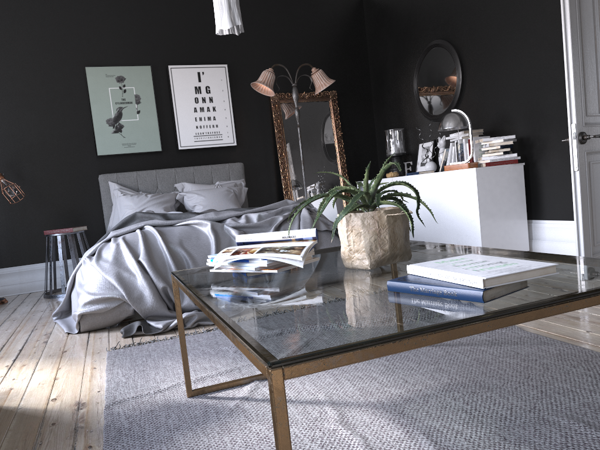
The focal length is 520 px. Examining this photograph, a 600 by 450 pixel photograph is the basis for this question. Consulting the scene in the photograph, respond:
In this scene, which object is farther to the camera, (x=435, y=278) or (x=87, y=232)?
(x=87, y=232)

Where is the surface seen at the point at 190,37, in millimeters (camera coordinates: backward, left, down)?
(-6647, 1398, -2536)

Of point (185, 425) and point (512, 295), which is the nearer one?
point (512, 295)

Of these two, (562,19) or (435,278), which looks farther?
(562,19)

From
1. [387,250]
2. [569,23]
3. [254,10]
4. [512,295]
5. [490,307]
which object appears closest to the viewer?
[490,307]

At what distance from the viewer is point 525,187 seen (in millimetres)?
5058

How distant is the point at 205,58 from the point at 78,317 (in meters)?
4.20

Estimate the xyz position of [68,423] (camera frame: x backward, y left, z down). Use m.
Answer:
(-2.16, 0.96, 0.78)

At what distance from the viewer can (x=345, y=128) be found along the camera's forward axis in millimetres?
7460

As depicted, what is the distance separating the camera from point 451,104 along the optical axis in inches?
230

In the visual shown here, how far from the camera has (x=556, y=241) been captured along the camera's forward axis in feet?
15.6

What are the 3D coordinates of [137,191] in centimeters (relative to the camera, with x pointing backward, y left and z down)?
(-634, 198, -53)

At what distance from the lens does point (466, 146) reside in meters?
5.29

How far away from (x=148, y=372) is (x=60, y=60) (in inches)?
192

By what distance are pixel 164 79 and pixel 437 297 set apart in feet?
19.9

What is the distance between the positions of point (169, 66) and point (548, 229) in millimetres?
4767

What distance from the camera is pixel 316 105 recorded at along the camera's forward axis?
7247mm

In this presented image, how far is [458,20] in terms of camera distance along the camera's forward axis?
18.5 ft

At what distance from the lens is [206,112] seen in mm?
6707

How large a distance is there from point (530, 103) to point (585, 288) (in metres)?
4.22

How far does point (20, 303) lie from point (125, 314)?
7.66ft

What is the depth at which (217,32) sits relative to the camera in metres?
3.19

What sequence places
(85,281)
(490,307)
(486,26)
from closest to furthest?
(490,307)
(85,281)
(486,26)
